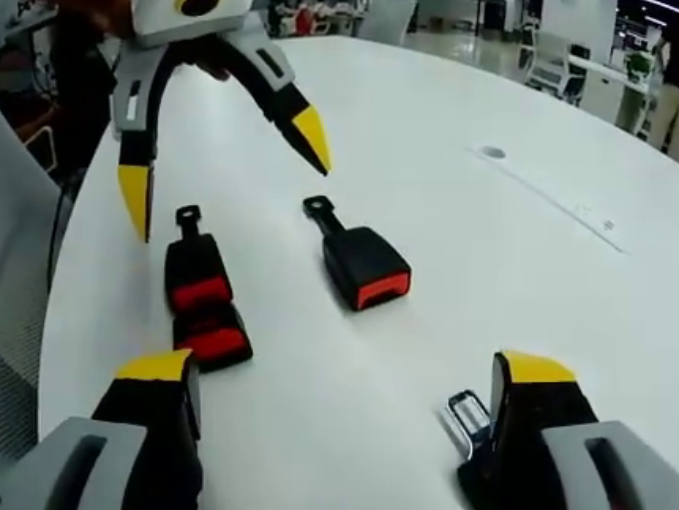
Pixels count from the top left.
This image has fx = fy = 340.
1. the surface at <545, 125> or the surface at <177, 223> nearer to camera
The surface at <177, 223>
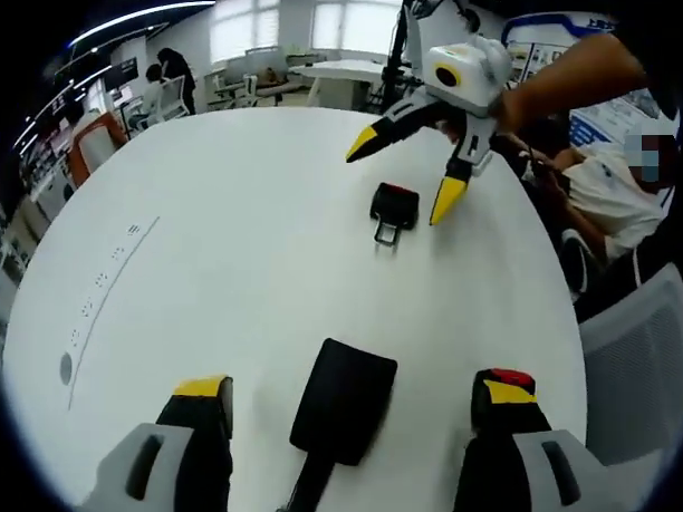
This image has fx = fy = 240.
2. the surface at <240, 286> or the surface at <494, 162> nearer to camera
The surface at <240, 286>
